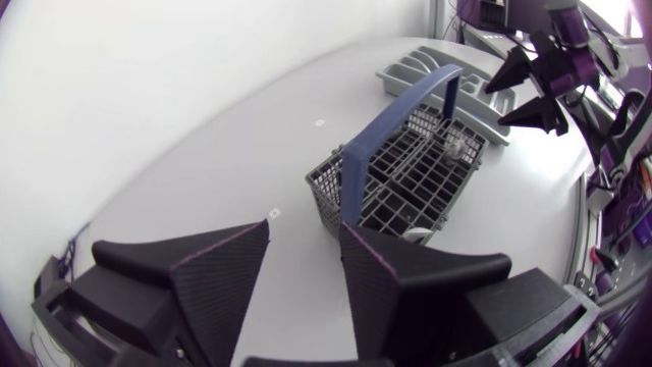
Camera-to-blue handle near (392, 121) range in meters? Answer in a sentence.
The range from the camera to the blue handle near (392, 121) is 0.166 m.
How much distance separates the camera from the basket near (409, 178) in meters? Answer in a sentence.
In this image, the depth of the basket near (409, 178) is roughly 0.240 m.
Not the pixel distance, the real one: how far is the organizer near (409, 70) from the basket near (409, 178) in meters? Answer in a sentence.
The distance from the organizer near (409, 70) to the basket near (409, 178) is 0.414 m.
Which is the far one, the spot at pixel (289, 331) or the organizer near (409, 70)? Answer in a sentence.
Of the spot at pixel (289, 331) and the organizer near (409, 70), the more remote from the camera is the organizer near (409, 70).
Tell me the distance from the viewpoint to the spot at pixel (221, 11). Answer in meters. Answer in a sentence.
In camera coordinates, the spot at pixel (221, 11) has a depth of 0.457 m.
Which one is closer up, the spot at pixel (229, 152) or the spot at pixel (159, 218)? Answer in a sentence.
Of the spot at pixel (229, 152) and the spot at pixel (159, 218), the lower depth value goes to the spot at pixel (159, 218).
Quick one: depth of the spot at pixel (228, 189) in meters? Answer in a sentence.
Measured from the camera, the spot at pixel (228, 189) is 0.426 m away.
